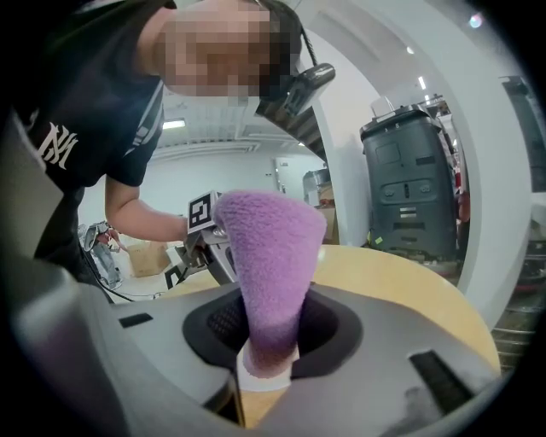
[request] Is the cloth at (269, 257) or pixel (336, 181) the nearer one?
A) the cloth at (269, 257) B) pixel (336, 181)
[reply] A) the cloth at (269, 257)
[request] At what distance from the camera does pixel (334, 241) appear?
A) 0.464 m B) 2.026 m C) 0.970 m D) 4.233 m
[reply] C) 0.970 m
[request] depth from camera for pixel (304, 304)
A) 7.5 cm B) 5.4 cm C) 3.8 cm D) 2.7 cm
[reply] A) 7.5 cm
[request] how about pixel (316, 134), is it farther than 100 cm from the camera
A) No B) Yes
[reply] B) Yes
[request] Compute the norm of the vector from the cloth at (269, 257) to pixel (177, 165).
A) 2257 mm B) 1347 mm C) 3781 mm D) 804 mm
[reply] C) 3781 mm
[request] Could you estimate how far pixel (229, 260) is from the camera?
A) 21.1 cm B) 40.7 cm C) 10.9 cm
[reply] A) 21.1 cm
